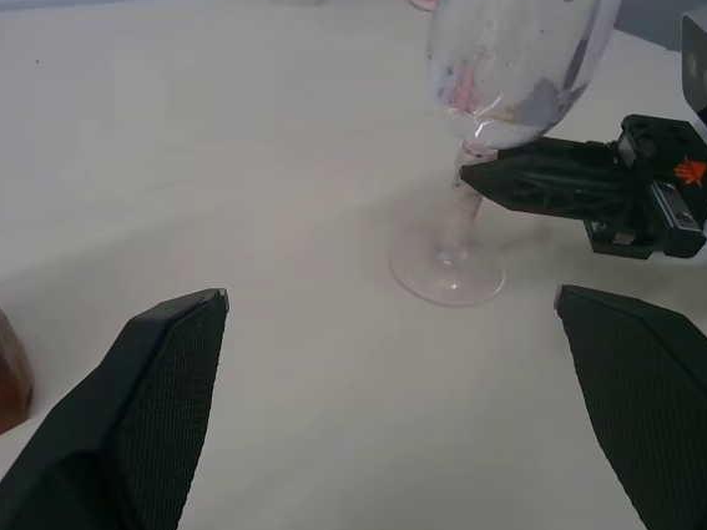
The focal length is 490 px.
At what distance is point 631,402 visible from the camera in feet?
0.254

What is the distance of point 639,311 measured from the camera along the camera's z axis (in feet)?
0.263

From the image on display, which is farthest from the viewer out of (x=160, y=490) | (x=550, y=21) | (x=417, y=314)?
(x=417, y=314)

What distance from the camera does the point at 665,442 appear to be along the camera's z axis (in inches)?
2.75

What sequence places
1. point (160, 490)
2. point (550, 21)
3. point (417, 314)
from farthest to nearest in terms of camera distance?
point (417, 314), point (550, 21), point (160, 490)

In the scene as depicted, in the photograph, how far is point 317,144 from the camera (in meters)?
0.370

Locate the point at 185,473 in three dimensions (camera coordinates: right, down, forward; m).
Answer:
(-0.026, 0.033, 0.077)

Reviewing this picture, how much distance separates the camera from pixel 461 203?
0.816 ft

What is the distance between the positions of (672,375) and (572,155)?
0.595 feet

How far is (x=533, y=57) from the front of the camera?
17.9cm

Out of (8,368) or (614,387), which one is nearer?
(614,387)

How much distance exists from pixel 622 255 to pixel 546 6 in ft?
0.413

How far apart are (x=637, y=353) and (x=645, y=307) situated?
10 mm

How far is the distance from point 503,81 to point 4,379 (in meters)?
0.217

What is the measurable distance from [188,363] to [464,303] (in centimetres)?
20.1

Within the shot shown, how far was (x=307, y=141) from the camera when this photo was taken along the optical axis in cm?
37.2

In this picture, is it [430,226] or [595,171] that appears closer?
[595,171]

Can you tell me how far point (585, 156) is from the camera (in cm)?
22.8

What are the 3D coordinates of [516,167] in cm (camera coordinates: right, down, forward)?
(7.4, -4.4, 22.0)

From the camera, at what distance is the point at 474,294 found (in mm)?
267

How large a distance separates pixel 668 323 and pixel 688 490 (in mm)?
24

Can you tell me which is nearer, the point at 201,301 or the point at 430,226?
the point at 201,301

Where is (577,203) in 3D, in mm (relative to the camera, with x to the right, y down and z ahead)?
(102, -28, 223)
